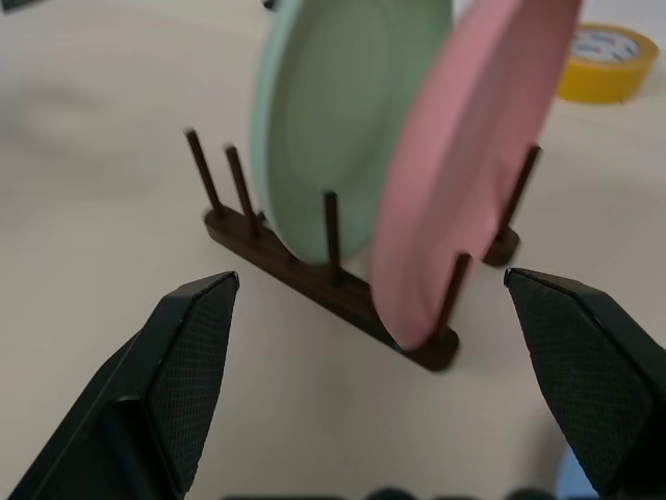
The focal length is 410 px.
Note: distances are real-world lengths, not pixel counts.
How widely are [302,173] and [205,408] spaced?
0.559 feet

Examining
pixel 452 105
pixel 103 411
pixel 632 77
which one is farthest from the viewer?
pixel 632 77

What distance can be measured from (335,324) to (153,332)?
211 millimetres

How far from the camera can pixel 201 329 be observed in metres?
0.079

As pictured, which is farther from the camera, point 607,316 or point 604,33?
point 604,33

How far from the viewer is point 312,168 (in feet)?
0.784

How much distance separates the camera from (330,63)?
21.6 centimetres

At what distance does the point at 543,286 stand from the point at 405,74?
21.6 centimetres

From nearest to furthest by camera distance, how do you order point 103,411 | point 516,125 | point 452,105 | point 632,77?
point 103,411, point 452,105, point 516,125, point 632,77

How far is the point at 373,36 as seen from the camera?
0.234m

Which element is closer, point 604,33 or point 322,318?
point 322,318

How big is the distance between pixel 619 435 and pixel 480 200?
19.5cm

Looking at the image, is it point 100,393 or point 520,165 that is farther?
point 520,165

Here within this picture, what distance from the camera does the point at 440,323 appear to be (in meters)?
0.235

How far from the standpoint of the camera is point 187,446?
2.81 inches

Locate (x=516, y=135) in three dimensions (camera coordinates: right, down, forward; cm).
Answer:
(11.2, -6.9, 24.4)

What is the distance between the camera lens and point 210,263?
0.313m

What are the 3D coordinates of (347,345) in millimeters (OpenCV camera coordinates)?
(12, 60, 264)

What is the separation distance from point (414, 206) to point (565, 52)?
181 millimetres

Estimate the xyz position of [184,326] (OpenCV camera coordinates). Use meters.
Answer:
(-0.025, 0.013, 0.072)

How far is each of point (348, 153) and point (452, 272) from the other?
10.2 centimetres

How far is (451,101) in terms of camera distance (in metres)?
0.127

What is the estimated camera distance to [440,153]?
12.8 centimetres
